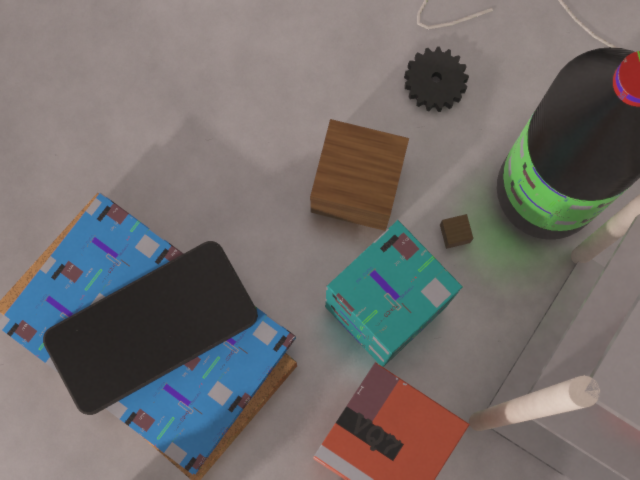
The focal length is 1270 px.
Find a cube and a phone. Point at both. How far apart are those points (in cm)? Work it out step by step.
Cube: at (358, 174), depth ≈ 99.8 cm
Phone: at (149, 327), depth ≈ 96.8 cm
Difference across the image ≈ 19.9 cm
Depth difference = 99.8 - 96.8 = 3.0 cm
Distance = sqrt(difference across the image^2 + depth difference^2) = sqrt(19.9^2 + 3.0^2) = 20.1 cm
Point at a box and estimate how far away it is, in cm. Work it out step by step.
Pixel: (390, 433)
Opposite edges: (343, 410), (439, 472)
Span in pixels = sqrt((439 - 343)^2 + (472 - 410)^2) = 114 px
Physical span ≈ 7.2 cm
Distance = focal length * physical span / span in pixels = 1270 * 7.2 / 114 = 80.2 cm
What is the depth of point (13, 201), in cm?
105.9
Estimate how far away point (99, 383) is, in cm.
96.0
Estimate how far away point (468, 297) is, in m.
1.047
